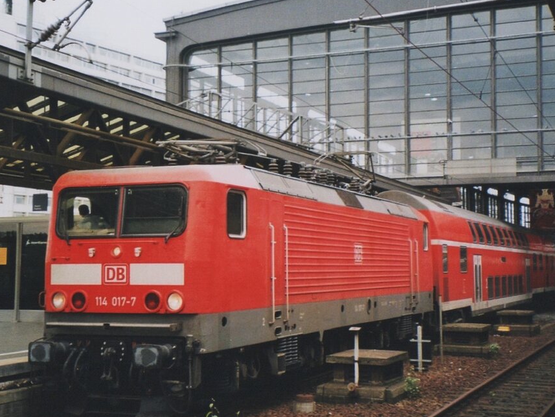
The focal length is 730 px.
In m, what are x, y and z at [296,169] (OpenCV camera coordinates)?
(0.37, -0.77, 14.51)

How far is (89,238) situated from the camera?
9649 millimetres

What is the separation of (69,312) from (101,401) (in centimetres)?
191

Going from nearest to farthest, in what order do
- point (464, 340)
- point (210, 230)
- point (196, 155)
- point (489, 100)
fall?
1. point (210, 230)
2. point (196, 155)
3. point (464, 340)
4. point (489, 100)

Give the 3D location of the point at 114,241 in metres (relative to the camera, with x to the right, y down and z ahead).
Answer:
(-2.12, 0.43, 9.49)

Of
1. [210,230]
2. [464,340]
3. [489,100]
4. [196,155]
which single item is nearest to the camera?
[210,230]

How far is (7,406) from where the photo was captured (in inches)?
364

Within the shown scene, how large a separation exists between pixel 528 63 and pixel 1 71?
91.7ft

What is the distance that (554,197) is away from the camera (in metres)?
33.4

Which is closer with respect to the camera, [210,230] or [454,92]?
[210,230]

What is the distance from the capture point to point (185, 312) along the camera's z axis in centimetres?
891

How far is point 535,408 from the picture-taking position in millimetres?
11229

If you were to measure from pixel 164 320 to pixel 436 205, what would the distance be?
39.7 ft

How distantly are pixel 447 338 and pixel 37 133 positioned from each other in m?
10.4

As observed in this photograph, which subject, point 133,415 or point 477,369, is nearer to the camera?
point 133,415

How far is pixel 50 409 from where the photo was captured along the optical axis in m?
10.1

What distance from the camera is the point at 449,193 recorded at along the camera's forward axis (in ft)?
108

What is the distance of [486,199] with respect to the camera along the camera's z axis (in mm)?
40435

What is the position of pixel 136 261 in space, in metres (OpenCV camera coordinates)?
(-1.80, 0.67, 9.28)

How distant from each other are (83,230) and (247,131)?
24.4ft

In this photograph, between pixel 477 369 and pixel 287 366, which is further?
pixel 477 369

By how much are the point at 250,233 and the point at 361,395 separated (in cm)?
336

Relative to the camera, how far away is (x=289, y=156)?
18.1 metres
